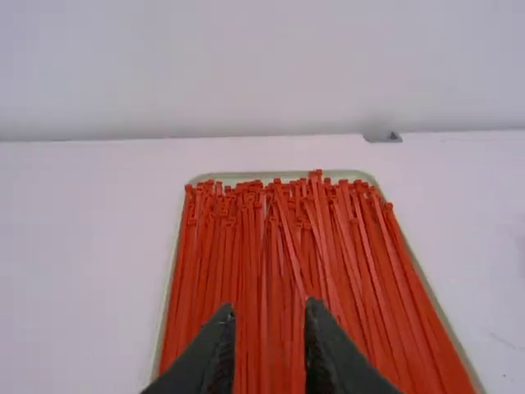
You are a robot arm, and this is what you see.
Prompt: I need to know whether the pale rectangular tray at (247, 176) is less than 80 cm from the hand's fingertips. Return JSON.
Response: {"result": true}

